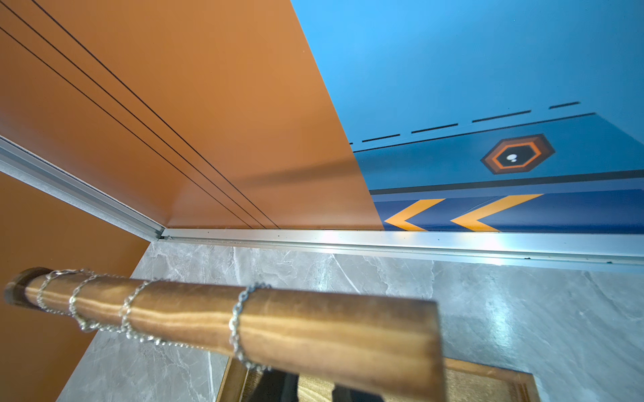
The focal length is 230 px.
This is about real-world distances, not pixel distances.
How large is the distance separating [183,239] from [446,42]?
599 mm

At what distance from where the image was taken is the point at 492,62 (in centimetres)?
14.4

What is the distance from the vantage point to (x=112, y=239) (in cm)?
55.4

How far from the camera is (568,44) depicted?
0.421ft

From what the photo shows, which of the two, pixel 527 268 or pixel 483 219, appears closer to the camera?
pixel 527 268

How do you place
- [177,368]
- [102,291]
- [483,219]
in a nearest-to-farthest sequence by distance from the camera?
[102,291]
[483,219]
[177,368]

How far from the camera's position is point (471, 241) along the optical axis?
0.28 metres

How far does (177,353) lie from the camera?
368 mm

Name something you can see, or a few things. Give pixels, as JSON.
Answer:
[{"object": "necklace", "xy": [234, 324]}, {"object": "crossbar", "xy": [331, 333]}]

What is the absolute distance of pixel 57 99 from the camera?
0.28m

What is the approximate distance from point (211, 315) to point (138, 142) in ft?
1.14

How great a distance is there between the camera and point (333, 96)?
0.19 meters

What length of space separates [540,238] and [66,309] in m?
0.41

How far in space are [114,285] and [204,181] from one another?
11.20 inches

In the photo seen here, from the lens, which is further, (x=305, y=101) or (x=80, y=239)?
(x=80, y=239)

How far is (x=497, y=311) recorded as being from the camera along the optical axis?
22.7 cm

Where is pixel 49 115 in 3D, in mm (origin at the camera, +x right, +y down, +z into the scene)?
(-372, -105, 315)

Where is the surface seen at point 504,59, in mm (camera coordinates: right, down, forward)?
(119, -80, 141)
